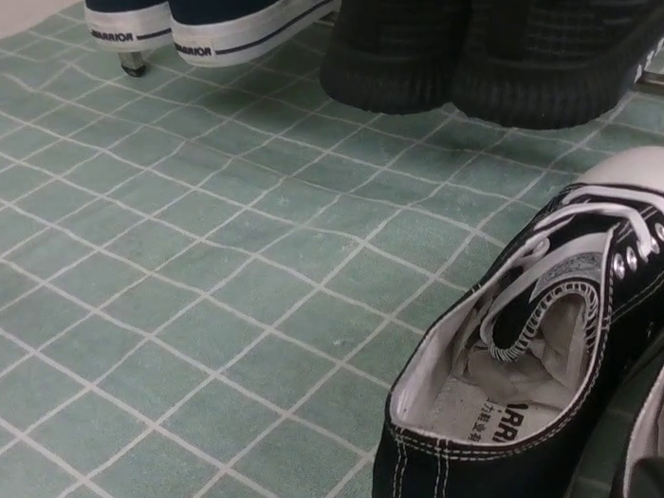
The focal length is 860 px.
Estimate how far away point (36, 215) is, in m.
0.493
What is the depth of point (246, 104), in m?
0.559
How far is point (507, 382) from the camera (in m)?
0.308
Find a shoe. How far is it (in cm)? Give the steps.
Location: (527, 354)
Endpoints: (442, 316), (604, 408)
Apparent size = √((604 - 442)² + (408 - 316)²) = 186 px
Real size ≈ 6.3 cm
Distance = focal length · real size / apparent size = 860 · 6.3 / 186 = 29.1 cm
